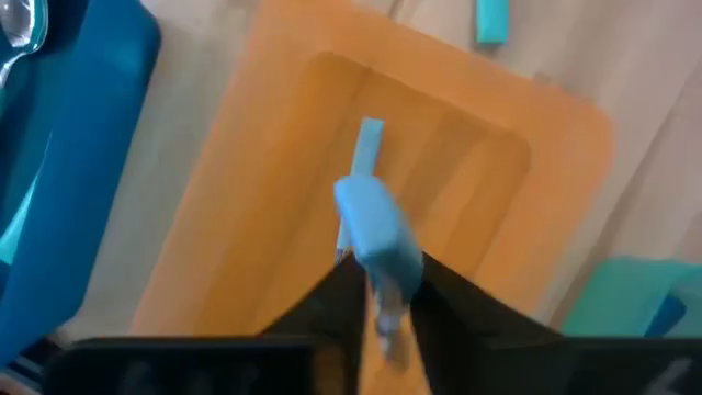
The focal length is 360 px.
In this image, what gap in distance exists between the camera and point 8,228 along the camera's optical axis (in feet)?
0.83

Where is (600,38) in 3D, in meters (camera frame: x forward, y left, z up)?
(0.226, -0.159, 0.104)

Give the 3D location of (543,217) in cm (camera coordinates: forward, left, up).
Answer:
(23.7, -12.7, -1.1)

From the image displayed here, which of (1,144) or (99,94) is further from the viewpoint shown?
(1,144)

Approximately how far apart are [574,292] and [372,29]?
0.733ft

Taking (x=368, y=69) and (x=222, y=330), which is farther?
(x=222, y=330)

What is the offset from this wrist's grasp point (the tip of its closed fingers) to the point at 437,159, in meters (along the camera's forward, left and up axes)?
(0.130, -0.046, 0.047)

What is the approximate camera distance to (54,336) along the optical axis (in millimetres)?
271

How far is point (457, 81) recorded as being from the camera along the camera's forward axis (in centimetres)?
23.5

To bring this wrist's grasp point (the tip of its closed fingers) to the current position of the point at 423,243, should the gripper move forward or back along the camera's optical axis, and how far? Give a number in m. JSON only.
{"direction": "forward", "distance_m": 0.134}

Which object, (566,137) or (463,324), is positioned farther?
(566,137)

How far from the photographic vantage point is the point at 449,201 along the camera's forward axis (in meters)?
0.24

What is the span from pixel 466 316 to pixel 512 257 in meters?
0.20

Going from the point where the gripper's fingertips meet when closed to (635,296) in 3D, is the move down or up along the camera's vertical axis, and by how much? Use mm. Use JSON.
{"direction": "down", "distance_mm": 33}

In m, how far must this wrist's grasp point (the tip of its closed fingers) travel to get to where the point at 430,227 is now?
0.14

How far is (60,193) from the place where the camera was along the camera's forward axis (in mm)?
209

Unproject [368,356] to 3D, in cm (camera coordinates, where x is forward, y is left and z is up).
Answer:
(25.1, -1.0, -11.0)

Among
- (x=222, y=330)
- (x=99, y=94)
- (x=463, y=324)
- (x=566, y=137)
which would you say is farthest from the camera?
(x=222, y=330)

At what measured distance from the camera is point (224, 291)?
0.26 m

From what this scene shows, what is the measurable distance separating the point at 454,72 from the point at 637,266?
6.35 inches

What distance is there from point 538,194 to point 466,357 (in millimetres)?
205

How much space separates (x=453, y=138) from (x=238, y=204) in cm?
15.5

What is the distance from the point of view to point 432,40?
0.769 feet

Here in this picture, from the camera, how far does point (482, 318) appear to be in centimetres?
6.4

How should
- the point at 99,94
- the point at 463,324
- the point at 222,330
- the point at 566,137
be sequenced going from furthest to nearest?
the point at 222,330, the point at 566,137, the point at 99,94, the point at 463,324

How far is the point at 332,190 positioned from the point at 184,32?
15.2 centimetres

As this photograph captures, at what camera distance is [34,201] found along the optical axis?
0.19m
